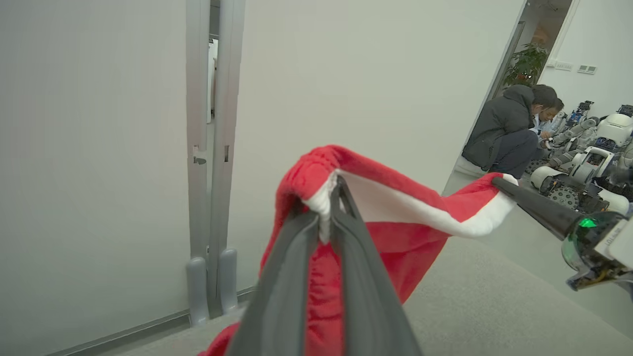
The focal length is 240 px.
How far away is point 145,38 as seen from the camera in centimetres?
32.8

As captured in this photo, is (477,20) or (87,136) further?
(477,20)

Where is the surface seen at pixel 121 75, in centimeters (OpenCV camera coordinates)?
(-27.7, -13.4, 33.1)

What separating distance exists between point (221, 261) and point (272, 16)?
1.711 feet

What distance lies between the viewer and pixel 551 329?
39.5 cm

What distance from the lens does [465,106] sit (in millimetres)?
822

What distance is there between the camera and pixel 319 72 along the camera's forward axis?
1.601 ft

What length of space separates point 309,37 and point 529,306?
663mm

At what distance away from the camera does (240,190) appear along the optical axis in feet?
1.67

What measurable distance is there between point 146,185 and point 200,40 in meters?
0.26

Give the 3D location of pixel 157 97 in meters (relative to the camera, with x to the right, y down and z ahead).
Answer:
(-0.246, -0.111, 0.365)

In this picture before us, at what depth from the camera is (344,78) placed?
0.53m

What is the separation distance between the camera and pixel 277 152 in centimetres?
51.5

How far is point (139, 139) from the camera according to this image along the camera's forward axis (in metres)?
0.38

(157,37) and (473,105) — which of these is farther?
(473,105)

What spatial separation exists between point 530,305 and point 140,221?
2.466ft

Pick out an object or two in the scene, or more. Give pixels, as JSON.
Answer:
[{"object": "potted plant", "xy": [526, 62]}, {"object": "person", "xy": [510, 131]}]

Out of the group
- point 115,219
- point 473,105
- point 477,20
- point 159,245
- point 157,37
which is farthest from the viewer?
point 473,105
